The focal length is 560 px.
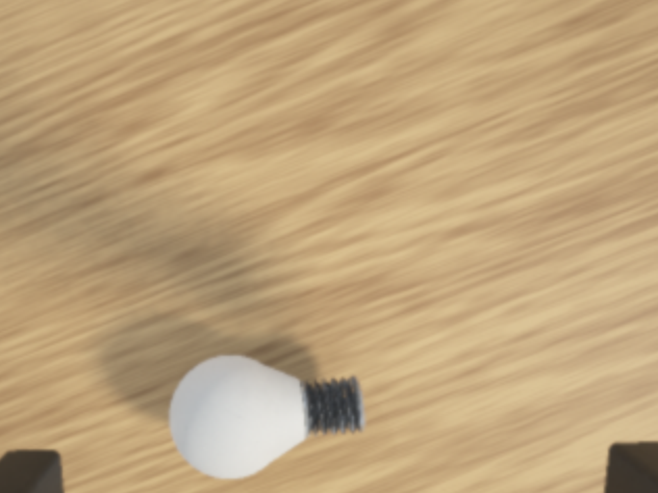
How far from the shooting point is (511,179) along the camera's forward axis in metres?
0.145

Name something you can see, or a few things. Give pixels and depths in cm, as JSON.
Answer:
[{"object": "bulb", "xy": [255, 414], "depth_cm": 11.7}]

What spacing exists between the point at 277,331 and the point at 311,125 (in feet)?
0.170

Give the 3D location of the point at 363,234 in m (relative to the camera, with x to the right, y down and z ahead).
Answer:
(0.008, -0.003, 0.142)

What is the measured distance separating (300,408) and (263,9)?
92 mm

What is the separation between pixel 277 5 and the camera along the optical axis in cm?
13.2

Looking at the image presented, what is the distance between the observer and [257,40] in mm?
132

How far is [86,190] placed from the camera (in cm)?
13.1

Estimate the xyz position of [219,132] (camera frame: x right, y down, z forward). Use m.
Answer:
(-0.026, -0.027, 0.134)

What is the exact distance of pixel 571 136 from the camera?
14.6cm

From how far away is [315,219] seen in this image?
0.140 metres

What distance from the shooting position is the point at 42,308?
0.133 meters

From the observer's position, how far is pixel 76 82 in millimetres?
128
